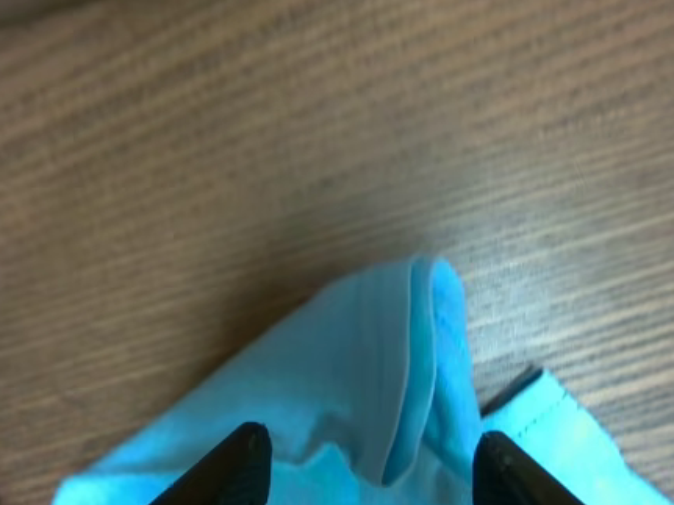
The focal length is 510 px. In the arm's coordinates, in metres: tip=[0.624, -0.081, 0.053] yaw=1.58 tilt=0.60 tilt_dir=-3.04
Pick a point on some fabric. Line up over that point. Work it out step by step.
Fabric: at (351, 379)
Spot straight below the gripper: (380, 421)
Offset right in the picture ~ -0.008 m
Offset up in the picture ~ 0.010 m
Picture right, in the arm's axes = (cos(yaw), sin(yaw)) = (cos(1.58), sin(1.58)) = (-0.009, 1.000)
Picture up, in the arm's axes = (-sin(yaw), cos(yaw)) = (-1.000, -0.009)
Move = offset right * picture right + offset up * picture up = -0.008 * (-0.009, 1.000) + 0.010 * (-1.000, -0.009) = (-0.010, -0.008) m
New position = tip + move = (0.624, -0.081) + (-0.010, -0.008) = (0.614, -0.089) m
Length of the move = sqrt((-0.010)**2 + (-0.008)**2) = 0.013 m
Lined up before moving (within 0.02 m)? 0.013 < 0.02, so yes
